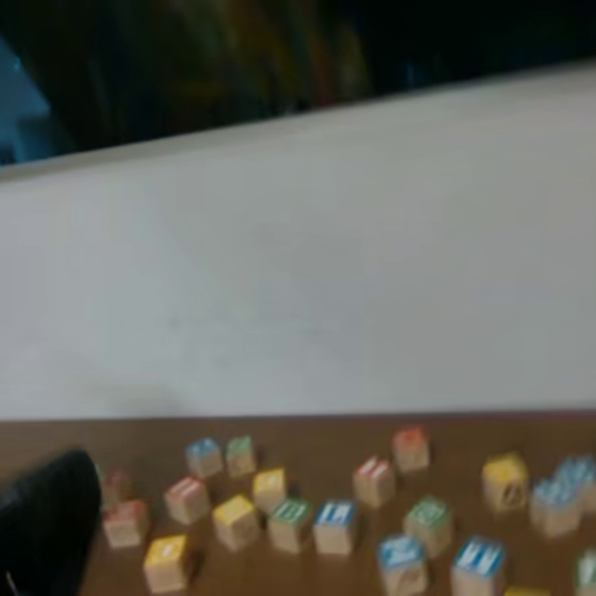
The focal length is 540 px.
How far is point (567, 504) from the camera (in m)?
0.448
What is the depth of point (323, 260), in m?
0.654
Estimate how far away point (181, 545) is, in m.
0.470
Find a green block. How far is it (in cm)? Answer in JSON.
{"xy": [292, 512], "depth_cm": 48.6}
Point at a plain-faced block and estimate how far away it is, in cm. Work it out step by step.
Position in the image: (403, 562)
Opposite edges: (379, 569), (423, 562)
Span in pixels = √((423 - 379)² + (569 - 562)²) = 45 px
True span ≈ 3.4 cm
Distance from the camera = focal length × true span / span in pixels = 540 × 3.4 / 45 = 40.8 cm
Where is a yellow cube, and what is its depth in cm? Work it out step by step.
Position in the image: (505, 477)
Opposite edges: (503, 456), (508, 510)
Span in pixels = √((508 - 503)² + (510 - 456)²) = 54 px
True span ≈ 4.8 cm
Distance from the camera = focal length × true span / span in pixels = 540 × 4.8 / 54 = 48.0 cm
